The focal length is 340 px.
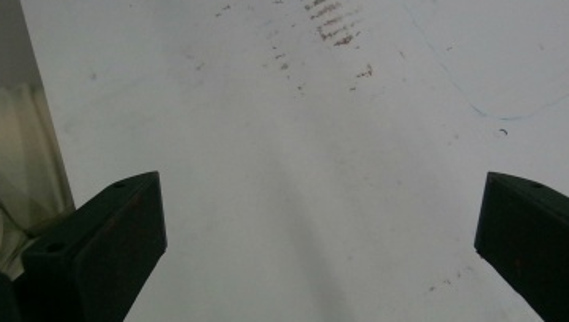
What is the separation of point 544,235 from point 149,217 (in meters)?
0.092

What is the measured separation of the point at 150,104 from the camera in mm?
272

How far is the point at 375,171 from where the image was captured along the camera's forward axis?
9.94 inches

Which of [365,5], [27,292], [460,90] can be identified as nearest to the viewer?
[27,292]

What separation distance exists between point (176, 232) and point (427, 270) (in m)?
0.176

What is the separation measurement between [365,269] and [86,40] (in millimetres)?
290

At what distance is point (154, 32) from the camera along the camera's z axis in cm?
29.2

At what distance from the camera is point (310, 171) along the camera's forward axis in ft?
0.832

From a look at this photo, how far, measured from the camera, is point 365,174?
25.2 centimetres

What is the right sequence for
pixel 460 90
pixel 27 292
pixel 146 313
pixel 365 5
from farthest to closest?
pixel 365 5, pixel 460 90, pixel 146 313, pixel 27 292

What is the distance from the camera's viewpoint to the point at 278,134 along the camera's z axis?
26.3cm

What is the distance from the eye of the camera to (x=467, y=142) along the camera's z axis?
25.7cm

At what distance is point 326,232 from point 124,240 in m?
0.181

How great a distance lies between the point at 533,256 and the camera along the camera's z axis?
7.8 centimetres

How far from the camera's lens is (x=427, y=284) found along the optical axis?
22.7cm

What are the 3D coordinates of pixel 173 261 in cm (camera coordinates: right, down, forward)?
(-7.7, 7.0, 23.7)

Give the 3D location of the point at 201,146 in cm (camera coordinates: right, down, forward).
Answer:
(-6.3, -1.1, 26.1)

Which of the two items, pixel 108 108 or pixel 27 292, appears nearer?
pixel 27 292

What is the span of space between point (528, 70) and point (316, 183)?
198 millimetres

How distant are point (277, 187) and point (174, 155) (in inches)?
3.22

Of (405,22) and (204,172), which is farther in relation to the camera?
(405,22)

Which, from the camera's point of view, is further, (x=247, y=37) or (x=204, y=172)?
(x=247, y=37)

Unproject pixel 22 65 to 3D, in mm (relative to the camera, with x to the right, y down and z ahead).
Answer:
(-797, -292, 1046)
